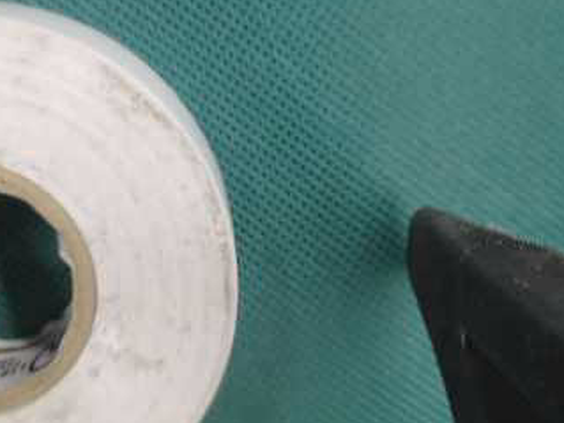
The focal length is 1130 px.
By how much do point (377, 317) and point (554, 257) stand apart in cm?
4.2

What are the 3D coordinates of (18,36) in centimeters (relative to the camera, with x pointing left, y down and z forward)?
(3.4, -2.3, 14.5)

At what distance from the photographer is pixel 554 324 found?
116 millimetres

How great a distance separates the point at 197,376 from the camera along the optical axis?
0.520 feet

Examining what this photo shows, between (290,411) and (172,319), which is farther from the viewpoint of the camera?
(290,411)

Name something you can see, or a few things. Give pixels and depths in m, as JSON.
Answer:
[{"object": "white tape roll", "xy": [83, 227], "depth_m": 0.152}]

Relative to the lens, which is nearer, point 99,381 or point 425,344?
point 99,381

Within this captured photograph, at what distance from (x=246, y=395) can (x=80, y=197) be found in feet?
0.155

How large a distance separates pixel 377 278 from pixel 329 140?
0.023 metres

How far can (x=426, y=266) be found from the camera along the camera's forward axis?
156mm

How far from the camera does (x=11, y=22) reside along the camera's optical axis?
145 millimetres

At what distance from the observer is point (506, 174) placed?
17.5 centimetres

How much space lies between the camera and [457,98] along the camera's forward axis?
17.2cm

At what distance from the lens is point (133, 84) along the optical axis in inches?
5.80

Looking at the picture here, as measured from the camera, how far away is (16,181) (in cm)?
15.0

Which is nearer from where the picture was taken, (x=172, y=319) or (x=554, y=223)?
(x=172, y=319)

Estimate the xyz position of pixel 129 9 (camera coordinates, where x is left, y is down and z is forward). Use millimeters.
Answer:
(22, -30, 165)

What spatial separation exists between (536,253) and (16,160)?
6.8 cm
